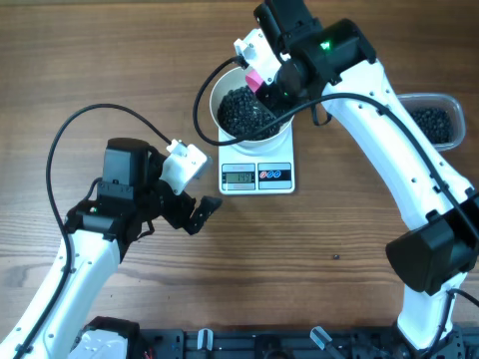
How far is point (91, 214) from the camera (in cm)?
57.2
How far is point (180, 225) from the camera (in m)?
0.725
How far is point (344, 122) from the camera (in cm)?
50.8
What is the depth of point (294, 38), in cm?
54.5
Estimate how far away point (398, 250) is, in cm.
49.7
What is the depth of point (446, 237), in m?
0.431
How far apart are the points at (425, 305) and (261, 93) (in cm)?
35.9
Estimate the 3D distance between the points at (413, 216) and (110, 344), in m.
0.448
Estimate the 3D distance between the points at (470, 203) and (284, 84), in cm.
28.1
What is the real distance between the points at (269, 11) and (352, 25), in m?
0.115
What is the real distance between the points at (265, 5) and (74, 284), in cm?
39.7
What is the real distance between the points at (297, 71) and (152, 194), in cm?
30.1
